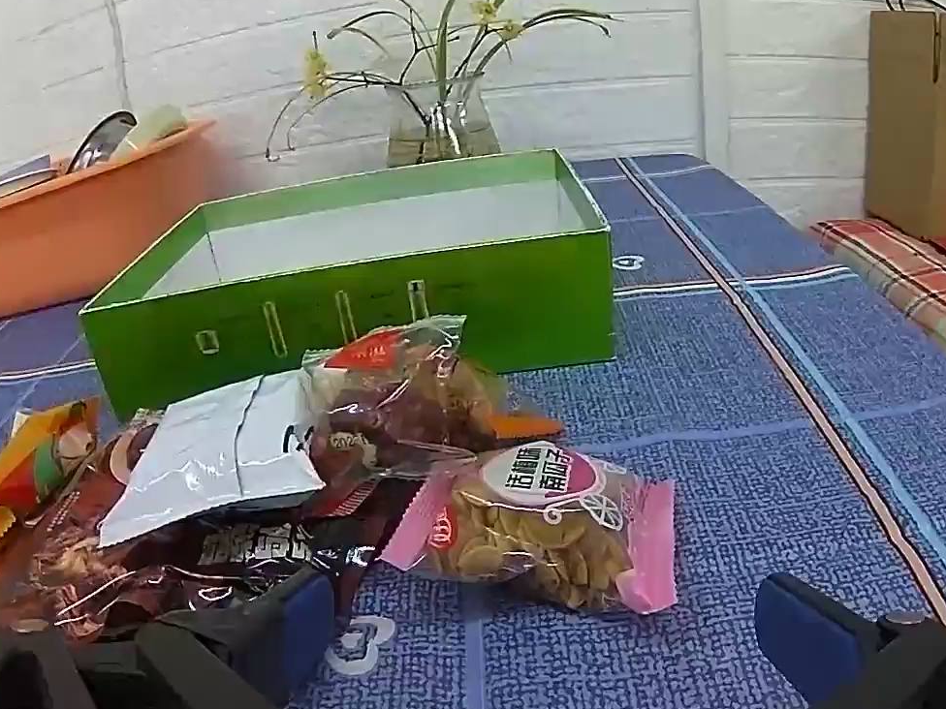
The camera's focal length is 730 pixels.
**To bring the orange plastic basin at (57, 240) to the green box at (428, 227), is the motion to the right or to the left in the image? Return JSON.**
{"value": "right"}

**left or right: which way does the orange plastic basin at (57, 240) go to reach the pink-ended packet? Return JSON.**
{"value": "right"}

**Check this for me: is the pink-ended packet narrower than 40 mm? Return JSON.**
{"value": false}

